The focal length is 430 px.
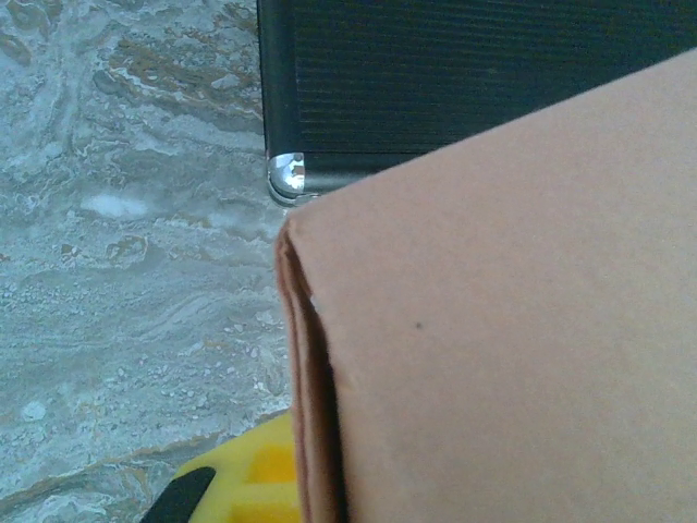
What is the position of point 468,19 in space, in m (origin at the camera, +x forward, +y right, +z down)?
(0.223, 0.061, -0.128)

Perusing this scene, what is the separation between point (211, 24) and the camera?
257mm

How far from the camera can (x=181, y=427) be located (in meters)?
0.234

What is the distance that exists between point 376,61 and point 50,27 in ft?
0.610

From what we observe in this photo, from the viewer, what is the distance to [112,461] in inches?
8.85

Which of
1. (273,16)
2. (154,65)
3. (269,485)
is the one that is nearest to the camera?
(269,485)

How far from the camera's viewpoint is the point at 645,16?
25.0cm

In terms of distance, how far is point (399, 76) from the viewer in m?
0.211

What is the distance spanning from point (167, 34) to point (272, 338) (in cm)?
19.0

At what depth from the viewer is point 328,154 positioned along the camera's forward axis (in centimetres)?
19.9

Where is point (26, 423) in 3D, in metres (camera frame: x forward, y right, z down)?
(0.218, -0.168, 0.083)

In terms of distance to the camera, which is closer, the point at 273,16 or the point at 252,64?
the point at 273,16

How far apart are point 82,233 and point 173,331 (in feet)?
0.238

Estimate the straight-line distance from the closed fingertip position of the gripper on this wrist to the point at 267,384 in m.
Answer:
0.165

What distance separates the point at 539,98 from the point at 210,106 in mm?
187

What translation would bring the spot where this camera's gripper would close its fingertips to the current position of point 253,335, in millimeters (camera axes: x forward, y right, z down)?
(154, -59, 7)

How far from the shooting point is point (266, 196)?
0.256 meters

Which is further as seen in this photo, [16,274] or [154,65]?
[154,65]

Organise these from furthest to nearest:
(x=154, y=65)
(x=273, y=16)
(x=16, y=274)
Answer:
(x=154, y=65)
(x=16, y=274)
(x=273, y=16)

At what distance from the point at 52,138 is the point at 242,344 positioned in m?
0.154

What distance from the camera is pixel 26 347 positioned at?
0.221m

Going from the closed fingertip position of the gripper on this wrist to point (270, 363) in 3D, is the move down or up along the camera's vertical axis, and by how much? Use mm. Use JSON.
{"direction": "down", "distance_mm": 24}

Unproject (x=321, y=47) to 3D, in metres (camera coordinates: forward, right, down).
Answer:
(0.203, -0.015, -0.103)

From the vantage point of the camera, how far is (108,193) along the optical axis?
0.236 metres

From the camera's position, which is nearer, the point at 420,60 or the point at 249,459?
the point at 249,459

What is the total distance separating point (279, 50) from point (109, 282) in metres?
0.152

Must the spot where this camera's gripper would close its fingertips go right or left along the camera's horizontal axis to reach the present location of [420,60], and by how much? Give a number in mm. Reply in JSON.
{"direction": "right", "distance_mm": 33}
